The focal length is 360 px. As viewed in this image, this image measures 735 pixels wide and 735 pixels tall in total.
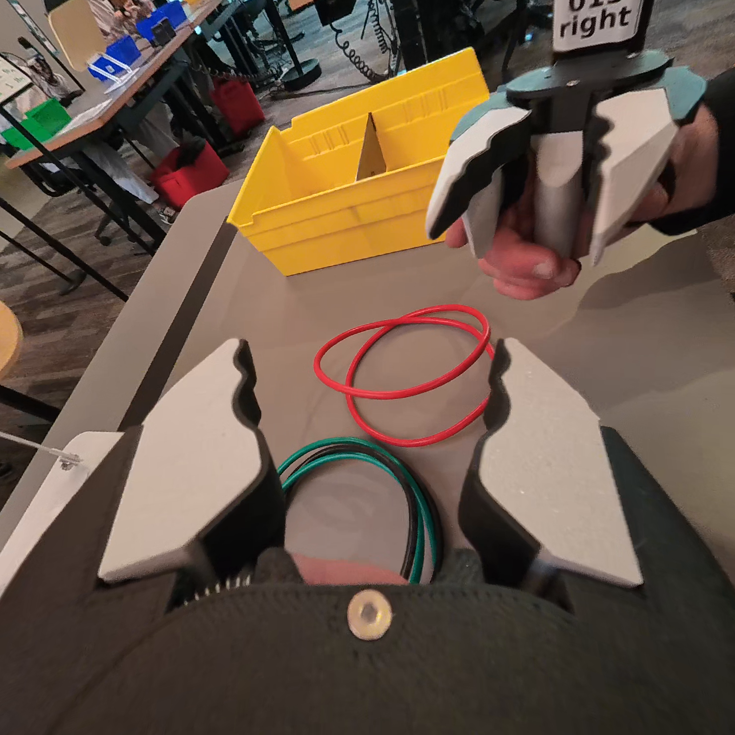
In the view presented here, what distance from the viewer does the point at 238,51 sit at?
10.919 feet

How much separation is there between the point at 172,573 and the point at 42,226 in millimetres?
5190

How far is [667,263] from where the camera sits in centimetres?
29.9

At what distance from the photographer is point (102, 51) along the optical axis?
2.019 metres

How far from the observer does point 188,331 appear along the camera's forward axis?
50.1 centimetres

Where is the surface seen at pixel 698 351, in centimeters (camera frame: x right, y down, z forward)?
(24.0, -1.2, 25.6)

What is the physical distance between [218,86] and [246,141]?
1.602 feet

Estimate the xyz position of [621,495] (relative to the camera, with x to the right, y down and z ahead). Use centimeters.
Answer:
(4.9, 2.5, 6.9)

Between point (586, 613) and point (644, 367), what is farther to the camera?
point (644, 367)

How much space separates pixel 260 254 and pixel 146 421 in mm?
501

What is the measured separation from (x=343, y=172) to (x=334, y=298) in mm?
244

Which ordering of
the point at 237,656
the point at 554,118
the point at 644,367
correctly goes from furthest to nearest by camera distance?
the point at 644,367
the point at 554,118
the point at 237,656

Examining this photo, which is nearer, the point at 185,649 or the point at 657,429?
the point at 185,649

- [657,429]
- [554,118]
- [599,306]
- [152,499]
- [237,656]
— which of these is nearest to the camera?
[237,656]

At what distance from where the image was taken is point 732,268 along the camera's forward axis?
3.241 feet

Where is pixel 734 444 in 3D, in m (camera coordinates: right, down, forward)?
(0.229, 0.048, 0.221)

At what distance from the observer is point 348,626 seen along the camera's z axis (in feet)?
0.160

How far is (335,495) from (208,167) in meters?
2.854

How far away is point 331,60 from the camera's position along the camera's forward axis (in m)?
3.274

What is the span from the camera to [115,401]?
0.476m

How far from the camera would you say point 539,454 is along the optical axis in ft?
0.254

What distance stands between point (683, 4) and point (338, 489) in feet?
9.550

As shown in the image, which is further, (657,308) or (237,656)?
(657,308)
